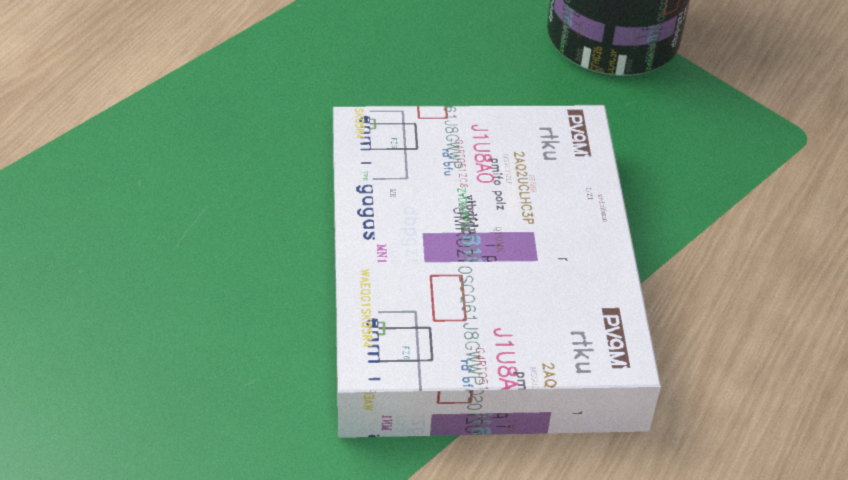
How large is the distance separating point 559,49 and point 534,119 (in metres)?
0.09

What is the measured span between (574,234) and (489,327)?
2.70 inches

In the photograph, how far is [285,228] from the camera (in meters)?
0.71

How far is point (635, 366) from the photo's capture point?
619mm

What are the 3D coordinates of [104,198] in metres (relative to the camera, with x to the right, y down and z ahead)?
(-0.156, -0.020, 0.718)

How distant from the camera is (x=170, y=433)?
2.057 feet

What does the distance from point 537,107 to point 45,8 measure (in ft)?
0.94

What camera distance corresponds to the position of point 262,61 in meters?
0.79

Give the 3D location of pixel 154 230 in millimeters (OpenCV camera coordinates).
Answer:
(-129, -5, 705)

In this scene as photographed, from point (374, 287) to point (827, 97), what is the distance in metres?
0.30

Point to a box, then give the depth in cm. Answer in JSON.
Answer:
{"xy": [485, 275], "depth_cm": 65.0}

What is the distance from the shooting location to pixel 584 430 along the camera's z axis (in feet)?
2.08

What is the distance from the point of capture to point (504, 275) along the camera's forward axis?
0.65 metres

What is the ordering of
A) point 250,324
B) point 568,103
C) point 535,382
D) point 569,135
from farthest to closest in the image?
point 568,103
point 569,135
point 250,324
point 535,382

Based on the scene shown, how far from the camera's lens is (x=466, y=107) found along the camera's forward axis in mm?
723

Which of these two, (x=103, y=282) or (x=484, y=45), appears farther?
(x=484, y=45)

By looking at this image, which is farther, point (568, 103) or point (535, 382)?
point (568, 103)

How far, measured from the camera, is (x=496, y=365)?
2.022 feet
